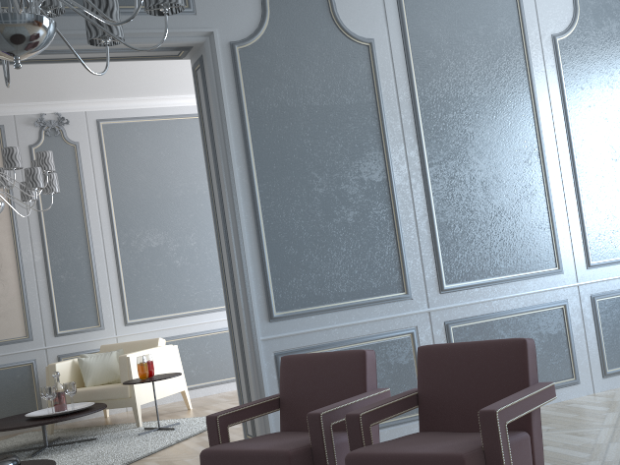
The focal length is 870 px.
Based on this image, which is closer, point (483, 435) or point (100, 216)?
point (483, 435)

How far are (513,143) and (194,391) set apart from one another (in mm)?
4130

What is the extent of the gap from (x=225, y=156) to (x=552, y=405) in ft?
7.68

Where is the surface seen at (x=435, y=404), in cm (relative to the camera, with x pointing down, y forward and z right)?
(62, 310, 45)

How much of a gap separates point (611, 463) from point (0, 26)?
9.12ft

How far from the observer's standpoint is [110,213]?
7.82 metres

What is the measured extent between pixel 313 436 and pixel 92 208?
5186mm

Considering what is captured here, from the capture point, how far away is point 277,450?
9.88 ft

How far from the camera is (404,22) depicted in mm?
4867

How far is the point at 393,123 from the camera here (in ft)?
15.7

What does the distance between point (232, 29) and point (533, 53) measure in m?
1.86

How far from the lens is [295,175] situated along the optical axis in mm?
4560

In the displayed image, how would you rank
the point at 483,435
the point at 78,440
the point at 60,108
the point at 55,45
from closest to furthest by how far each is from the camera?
the point at 483,435 → the point at 55,45 → the point at 78,440 → the point at 60,108

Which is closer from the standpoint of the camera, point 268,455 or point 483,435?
point 483,435

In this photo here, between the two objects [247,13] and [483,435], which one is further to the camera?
[247,13]

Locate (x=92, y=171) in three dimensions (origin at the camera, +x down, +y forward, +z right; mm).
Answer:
(-534, 7809, -1904)

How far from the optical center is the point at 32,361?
24.5 feet

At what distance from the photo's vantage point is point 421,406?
3.14 m

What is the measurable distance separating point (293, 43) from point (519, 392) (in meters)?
2.50

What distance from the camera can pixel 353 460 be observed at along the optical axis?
276cm

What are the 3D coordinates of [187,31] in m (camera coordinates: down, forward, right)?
(-1.00, 4.42, -0.61)

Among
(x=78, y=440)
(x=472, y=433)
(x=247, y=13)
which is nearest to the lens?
(x=472, y=433)

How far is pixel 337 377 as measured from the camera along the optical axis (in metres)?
3.44
